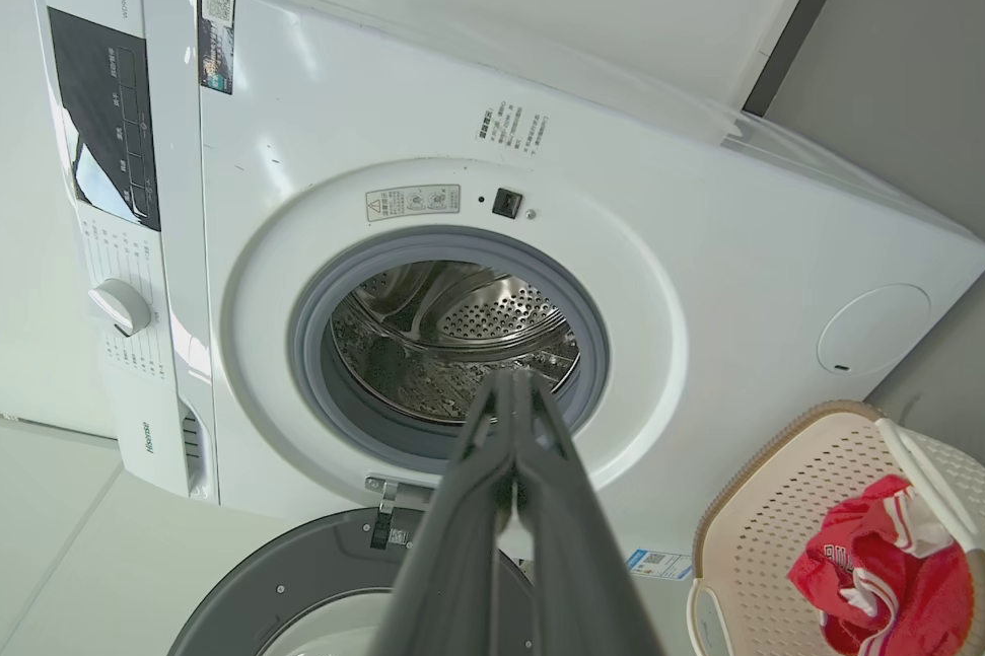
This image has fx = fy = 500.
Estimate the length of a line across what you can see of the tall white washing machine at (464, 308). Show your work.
Real size ~ 87.2 cm
Edges: (105, 367), (963, 228)
Size in pixels = sqrt((963 - 105)**2 + (367 - 228)**2) = 869 px
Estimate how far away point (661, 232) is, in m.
0.43
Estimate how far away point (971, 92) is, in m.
0.54
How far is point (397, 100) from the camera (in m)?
0.36
